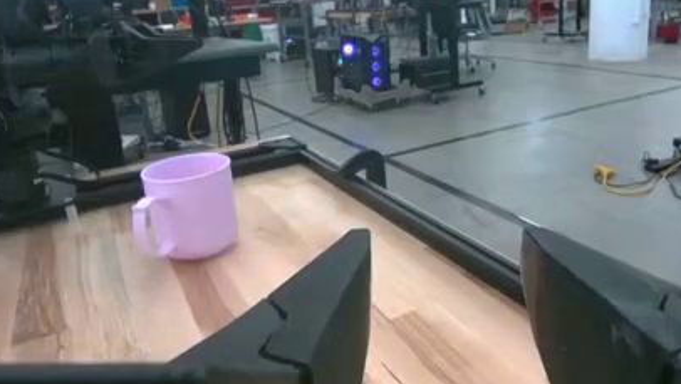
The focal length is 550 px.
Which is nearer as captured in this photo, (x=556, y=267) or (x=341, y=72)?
(x=556, y=267)

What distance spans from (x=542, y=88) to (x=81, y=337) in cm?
502.4

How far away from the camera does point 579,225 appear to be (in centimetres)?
241.8

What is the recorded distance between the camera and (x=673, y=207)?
2.480m

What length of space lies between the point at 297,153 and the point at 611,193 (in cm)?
235.1

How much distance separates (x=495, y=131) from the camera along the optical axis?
3834 millimetres

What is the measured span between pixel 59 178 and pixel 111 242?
17.3 centimetres

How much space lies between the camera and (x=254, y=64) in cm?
120.3

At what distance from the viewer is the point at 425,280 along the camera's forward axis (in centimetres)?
48.5

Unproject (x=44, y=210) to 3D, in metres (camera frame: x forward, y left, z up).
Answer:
(0.701, 0.358, -0.021)

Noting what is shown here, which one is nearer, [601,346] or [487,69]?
[601,346]

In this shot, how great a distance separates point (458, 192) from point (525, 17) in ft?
13.116

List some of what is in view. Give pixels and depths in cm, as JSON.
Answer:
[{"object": "lilac mug", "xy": [192, 205], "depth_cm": 53.7}]

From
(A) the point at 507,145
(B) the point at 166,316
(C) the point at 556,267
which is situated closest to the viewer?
(C) the point at 556,267

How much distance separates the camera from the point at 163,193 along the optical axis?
0.529 meters

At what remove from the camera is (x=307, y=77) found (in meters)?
5.960

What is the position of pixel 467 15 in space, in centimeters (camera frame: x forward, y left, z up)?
(564.5, -136.7, 189.8)

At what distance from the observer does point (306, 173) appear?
0.797 meters
